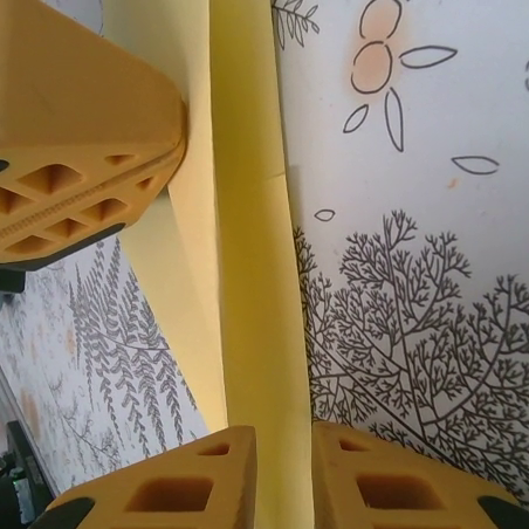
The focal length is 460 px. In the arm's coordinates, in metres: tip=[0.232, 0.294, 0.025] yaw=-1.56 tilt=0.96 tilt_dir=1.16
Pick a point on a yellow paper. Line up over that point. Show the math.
Yellow paper: pixel (208, 251)
Going straight down, the gripper lands at: (328, 431)
Error right in the image ≈ -0.025 m
Error up in the image ≈ 0.039 m
Image right, in the arm's axes = (cos(yaw), sin(yaw)) = (cos(-1.56), sin(-1.56)) = (0.011, -1.000)
Image up, in the arm's axes = (-sin(yaw), cos(yaw)) = (1.000, 0.011)
Move = error right × image right + error up × image up = -0.025 × (0.011, -1.000) + 0.039 × (1.000, 0.011) = (0.039, 0.025) m
Target = tip + move = (0.232, 0.294) + (0.039, 0.025) = (0.271, 0.319) m
Length of the move = √(0.039² + 0.025²) = 0.046 m
Lined up to begin with (within 0.02 m)? 0.046 ≥ 0.02, so no
